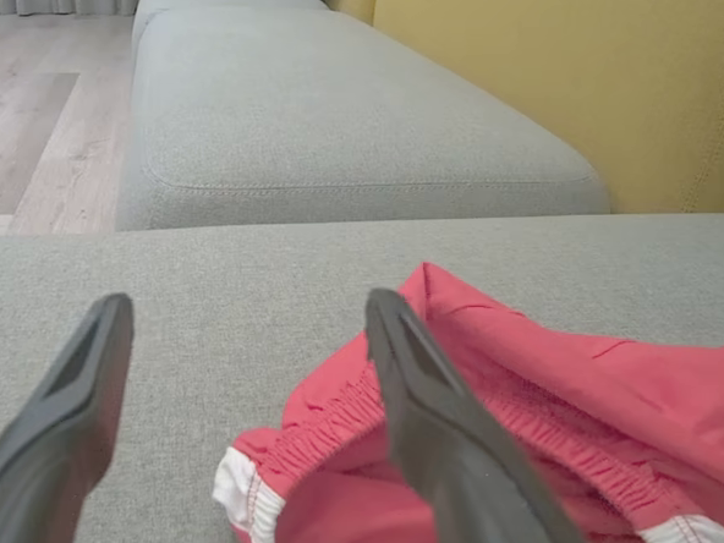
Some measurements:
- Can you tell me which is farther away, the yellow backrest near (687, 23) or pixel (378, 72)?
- Pixel (378, 72).
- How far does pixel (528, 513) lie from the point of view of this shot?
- ~0.069 m.
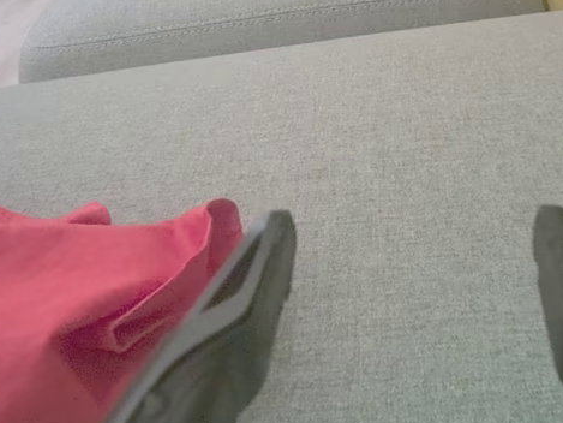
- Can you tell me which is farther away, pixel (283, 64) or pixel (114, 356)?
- Pixel (283, 64).
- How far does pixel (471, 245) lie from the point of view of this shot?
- ~0.216 m.
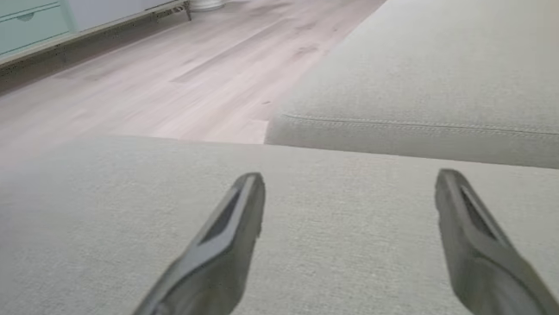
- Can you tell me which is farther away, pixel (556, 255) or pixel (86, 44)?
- Pixel (86, 44).
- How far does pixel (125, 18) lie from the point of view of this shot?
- ~2.745 m.
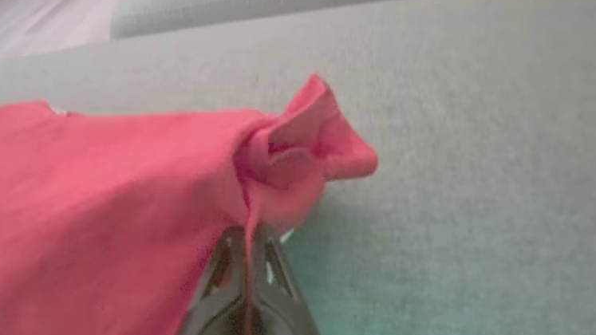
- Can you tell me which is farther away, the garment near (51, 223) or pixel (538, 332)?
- Pixel (538, 332).
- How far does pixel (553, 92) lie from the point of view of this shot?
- ~0.209 m.
